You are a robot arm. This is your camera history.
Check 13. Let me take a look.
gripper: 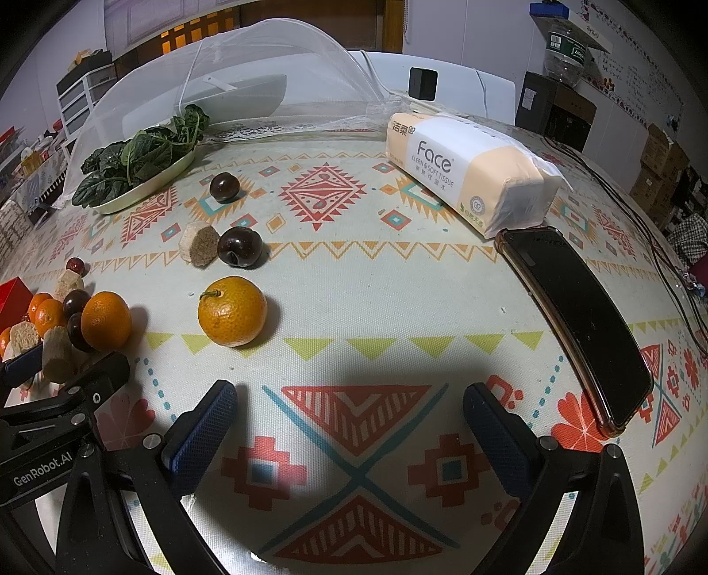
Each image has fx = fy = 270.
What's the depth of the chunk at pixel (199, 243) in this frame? 14.7 cm
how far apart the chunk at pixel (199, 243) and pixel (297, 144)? 20.9 cm
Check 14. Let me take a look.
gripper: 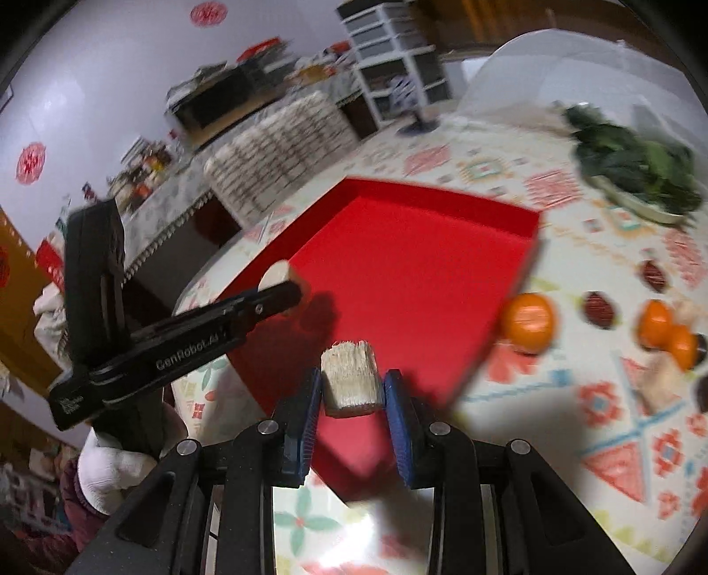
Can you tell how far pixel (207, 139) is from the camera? 92.5 cm
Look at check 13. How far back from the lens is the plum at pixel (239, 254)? 14.7 cm
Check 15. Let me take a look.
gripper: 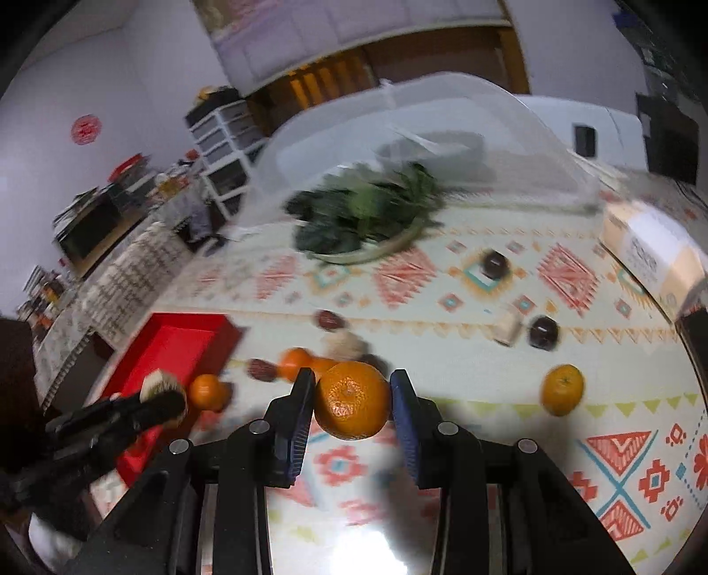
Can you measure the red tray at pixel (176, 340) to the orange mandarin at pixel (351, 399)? 36.2 cm
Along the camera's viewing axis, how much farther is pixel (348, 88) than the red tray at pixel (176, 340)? 78.6 cm
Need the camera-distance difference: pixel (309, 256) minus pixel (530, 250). 13.7 cm
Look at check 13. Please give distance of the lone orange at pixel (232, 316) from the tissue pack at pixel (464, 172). 16.8 cm
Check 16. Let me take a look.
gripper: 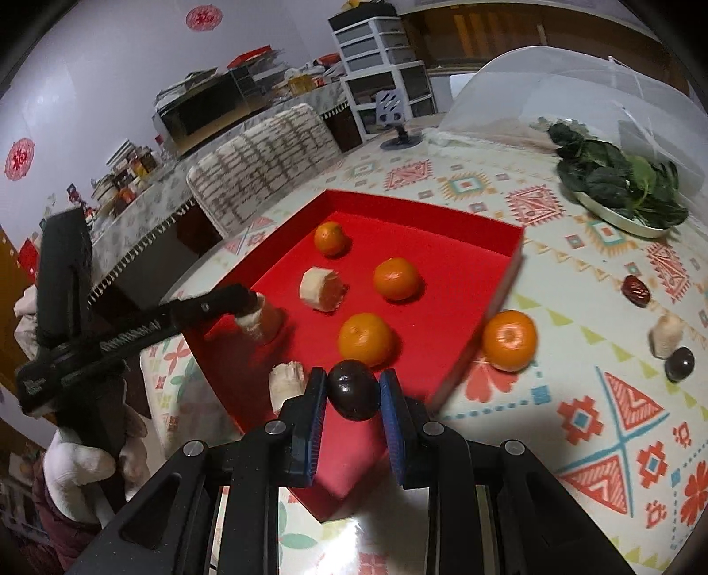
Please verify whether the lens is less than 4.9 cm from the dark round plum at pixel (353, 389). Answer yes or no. no
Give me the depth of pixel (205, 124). 89.6 cm
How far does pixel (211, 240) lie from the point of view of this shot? 141.0 cm
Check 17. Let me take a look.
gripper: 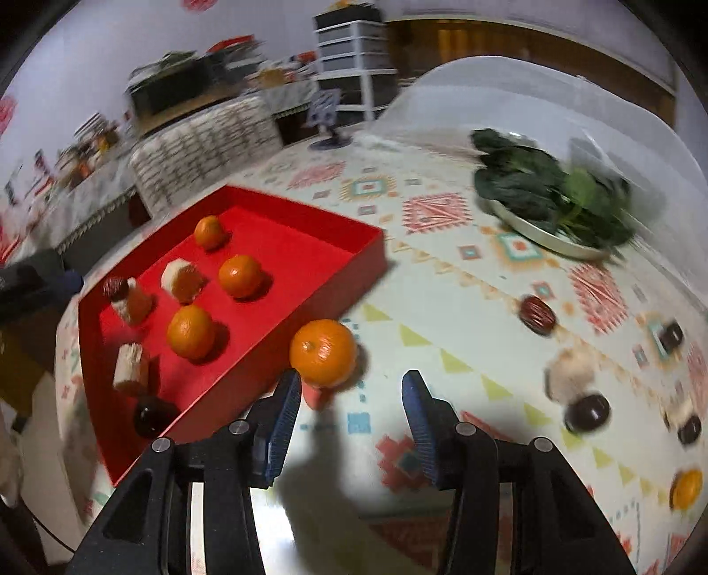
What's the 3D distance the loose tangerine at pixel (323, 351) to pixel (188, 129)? 66.9 cm
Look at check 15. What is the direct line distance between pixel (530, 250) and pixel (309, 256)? 29.4 cm
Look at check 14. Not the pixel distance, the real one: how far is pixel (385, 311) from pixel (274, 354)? 10.2 cm
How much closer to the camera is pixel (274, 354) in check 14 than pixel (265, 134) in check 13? 6.2 cm
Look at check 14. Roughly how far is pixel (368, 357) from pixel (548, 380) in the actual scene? 11.7 cm
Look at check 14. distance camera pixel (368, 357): 12.1 cm
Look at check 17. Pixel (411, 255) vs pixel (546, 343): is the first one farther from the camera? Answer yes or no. yes
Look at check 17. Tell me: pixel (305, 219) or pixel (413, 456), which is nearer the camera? pixel (413, 456)
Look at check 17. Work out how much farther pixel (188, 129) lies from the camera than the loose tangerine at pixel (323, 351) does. 33.4 cm
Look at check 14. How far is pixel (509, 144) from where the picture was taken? 29.3 cm
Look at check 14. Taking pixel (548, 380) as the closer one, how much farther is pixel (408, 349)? 5.2 cm
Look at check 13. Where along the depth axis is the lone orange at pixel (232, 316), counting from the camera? 10.9 cm
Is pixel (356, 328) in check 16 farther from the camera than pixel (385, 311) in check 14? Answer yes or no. no
